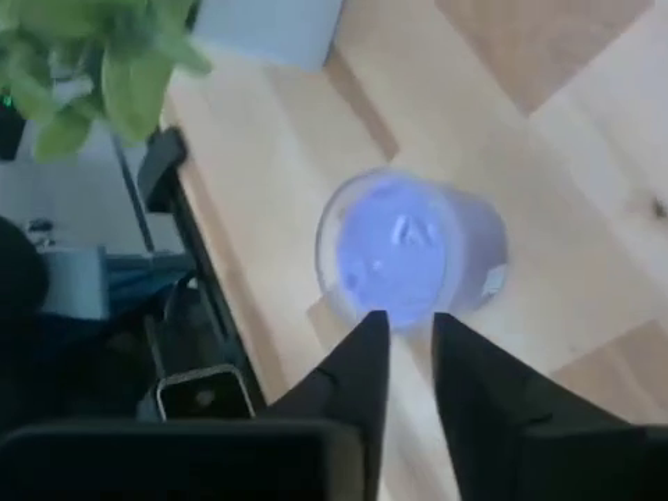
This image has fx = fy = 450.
> Between point <450, 198> and point <324, 107>, which is at greater depth?
For point <450, 198> versus point <324, 107>, the deeper object is point <324, 107>.
> Between point <458, 59> and point <107, 169>, which is at greater depth?
For point <458, 59> versus point <107, 169>, the deeper object is point <107, 169>.
> Between point <105, 88> and point <517, 253>, which is at greater depth?
For point <105, 88> versus point <517, 253>, the deeper object is point <517, 253>.
> Give me the range from the camera to point <576, 194>.
The z-distance from the camera to point <576, 194> is 13.6 centimeters.
